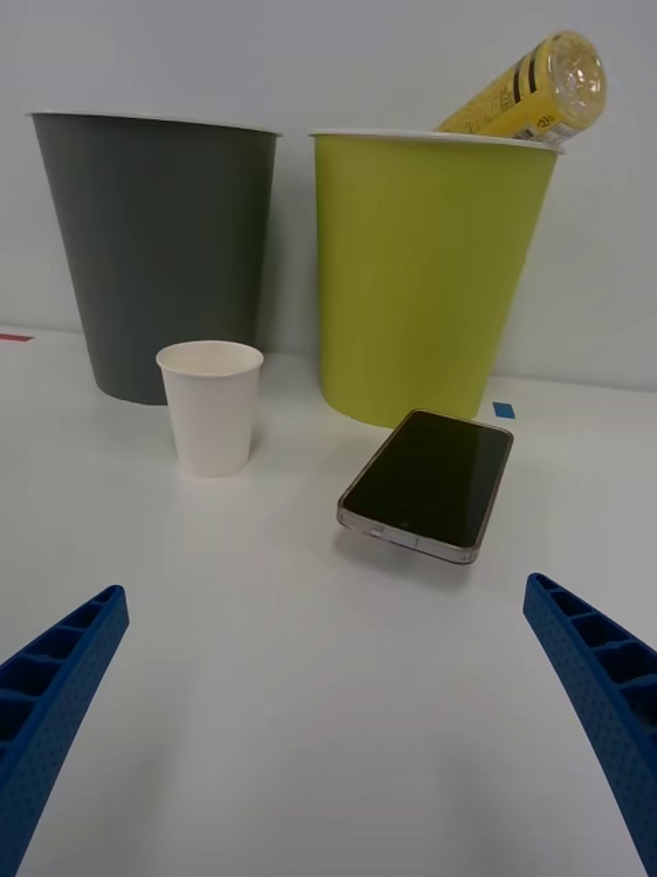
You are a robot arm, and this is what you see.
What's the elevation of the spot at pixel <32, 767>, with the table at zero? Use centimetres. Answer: Relative to the table, the height of the spot at pixel <32, 767> is 11.4 cm.
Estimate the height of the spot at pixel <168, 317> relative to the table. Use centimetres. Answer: Measured up from the table, the spot at pixel <168, 317> is at 8.5 cm.
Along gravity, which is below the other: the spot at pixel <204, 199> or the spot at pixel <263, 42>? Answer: Of the spot at pixel <204, 199> and the spot at pixel <263, 42>, the spot at pixel <204, 199> is lower.
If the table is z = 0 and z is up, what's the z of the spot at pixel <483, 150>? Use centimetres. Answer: The spot at pixel <483, 150> is 22.3 cm above the table.
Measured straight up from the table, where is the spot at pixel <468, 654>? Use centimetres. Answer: Measured up from the table, the spot at pixel <468, 654> is at 0.0 cm.
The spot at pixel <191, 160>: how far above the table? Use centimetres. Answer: Measured up from the table, the spot at pixel <191, 160> is at 20.4 cm.
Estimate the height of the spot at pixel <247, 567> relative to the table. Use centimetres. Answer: Relative to the table, the height of the spot at pixel <247, 567> is 0.0 cm.
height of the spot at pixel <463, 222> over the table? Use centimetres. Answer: Relative to the table, the height of the spot at pixel <463, 222> is 17.7 cm.
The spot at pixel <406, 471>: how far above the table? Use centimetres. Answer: The spot at pixel <406, 471> is 4.0 cm above the table.
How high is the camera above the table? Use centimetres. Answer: The lens's height over the table is 20.8 cm.
